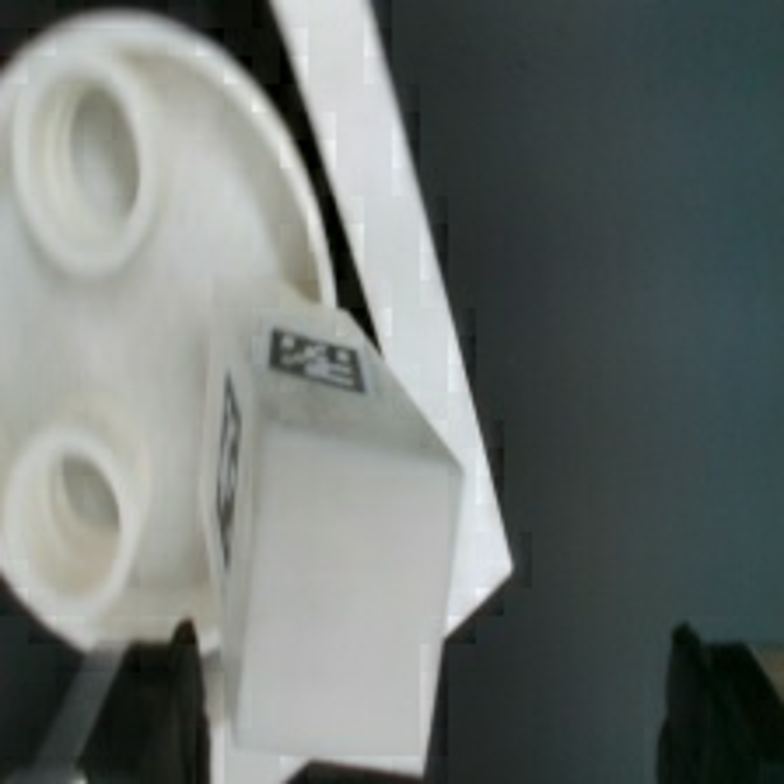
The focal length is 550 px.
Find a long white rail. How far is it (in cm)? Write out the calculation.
Position in the image: (393, 246)
Opposite edges: (372, 313), (446, 293)
Size in the image = sqrt((446 - 372)^2 + (313 - 293)^2) = 77 px
True size: about 2.1 cm
Depth = focal length * true size / size in the image = 550 * 2.1 / 77 = 15.0 cm
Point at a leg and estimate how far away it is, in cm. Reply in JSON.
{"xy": [334, 579], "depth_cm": 9.2}
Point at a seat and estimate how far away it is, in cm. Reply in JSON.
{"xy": [106, 334], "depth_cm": 15.9}
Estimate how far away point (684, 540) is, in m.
0.219
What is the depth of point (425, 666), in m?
0.098
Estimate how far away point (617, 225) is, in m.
0.191
